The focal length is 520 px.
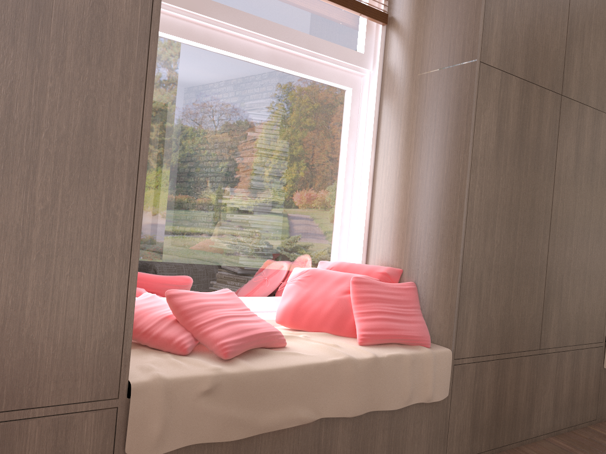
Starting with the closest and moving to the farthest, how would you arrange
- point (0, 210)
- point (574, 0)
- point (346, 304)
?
point (0, 210)
point (346, 304)
point (574, 0)

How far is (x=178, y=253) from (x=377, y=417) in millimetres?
1078

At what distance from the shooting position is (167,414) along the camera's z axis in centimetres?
153

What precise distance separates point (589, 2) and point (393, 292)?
6.30 feet

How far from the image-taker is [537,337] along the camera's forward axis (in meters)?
2.68

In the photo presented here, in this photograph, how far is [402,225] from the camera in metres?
2.59

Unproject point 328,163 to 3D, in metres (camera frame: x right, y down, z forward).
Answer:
(0.14, -0.33, 2.76)

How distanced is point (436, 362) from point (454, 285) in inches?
13.5

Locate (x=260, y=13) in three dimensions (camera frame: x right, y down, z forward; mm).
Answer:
(-195, -982, 2416)

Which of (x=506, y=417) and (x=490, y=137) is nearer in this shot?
(x=490, y=137)

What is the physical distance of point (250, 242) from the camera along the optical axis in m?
2.51

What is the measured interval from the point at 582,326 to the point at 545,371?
414 mm

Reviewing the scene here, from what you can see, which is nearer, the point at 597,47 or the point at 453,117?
the point at 453,117

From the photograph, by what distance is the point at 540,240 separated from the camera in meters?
2.65

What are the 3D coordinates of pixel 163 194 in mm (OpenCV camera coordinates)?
(-599, -141, 2256)

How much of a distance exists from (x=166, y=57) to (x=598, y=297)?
267 cm

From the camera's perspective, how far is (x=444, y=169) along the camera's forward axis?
7.88 ft

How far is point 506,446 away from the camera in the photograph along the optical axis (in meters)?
2.57

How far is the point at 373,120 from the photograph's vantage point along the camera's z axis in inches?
109

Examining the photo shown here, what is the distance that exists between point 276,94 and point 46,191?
144 centimetres

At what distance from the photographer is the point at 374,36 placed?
9.18 ft

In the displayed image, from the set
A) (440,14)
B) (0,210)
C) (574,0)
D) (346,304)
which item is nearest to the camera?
(0,210)

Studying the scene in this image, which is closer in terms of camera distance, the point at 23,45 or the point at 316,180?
the point at 23,45
